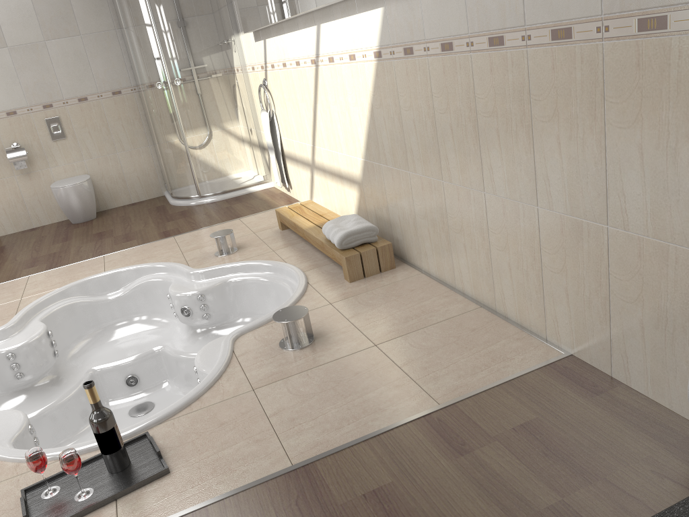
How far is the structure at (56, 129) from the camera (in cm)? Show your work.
Endpoints: (51, 117), (59, 139)
True span ≈ 21.4 cm
Apparent span = sqrt((59 - 51)^2 + (139 - 117)^2) = 23 px
Focal length ≈ 600 px
Depth = focal length * true span / apparent span = 600 * 21.4 / 23 = 558.3 cm
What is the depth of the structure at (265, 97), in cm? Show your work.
Endpoints: (264, 78), (270, 117)
True span ≈ 31.1 cm
Apparent span = sqrt((270 - 264)^2 + (117 - 78)^2) = 39 px
Depth = focal length * true span / apparent span = 600 * 31.1 / 39 = 478.5 cm
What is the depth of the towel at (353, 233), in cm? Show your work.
Endpoints: (326, 237), (373, 224)
True span ≈ 26.0 cm
Apparent span = sqrt((373 - 326)^2 + (237 - 224)^2) = 49 px
Depth = focal length * true span / apparent span = 600 * 26.0 / 49 = 318.4 cm
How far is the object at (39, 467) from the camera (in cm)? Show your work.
Endpoints: (31, 448), (52, 497)
True span ≈ 16.0 cm
Apparent span = sqrt((52 - 31)^2 + (497 - 448)^2) = 53 px
Depth = focal length * true span / apparent span = 600 * 16.0 / 53 = 181.1 cm
